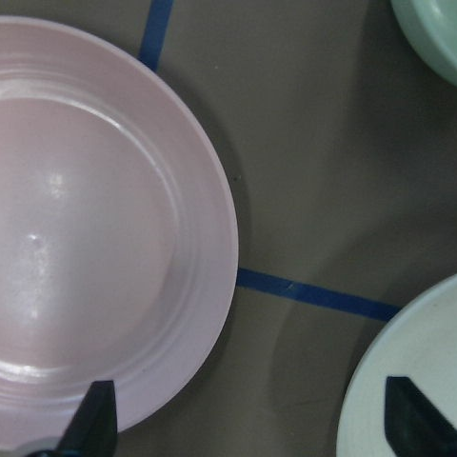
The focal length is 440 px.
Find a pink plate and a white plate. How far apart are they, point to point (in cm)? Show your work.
Pink plate: pixel (71, 237), depth ≈ 22.3 cm
White plate: pixel (450, 342), depth ≈ 23.7 cm
Gap across the image ≈ 20.8 cm
Depth gap = 23.7 - 22.3 = 1.4 cm
Straight-line distance = √(gap across the image² + depth gap²) = √(20.8² + 1.4²) = 20.8 cm
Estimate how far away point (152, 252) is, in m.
0.226
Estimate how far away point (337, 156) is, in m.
0.222
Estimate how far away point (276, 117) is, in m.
0.217
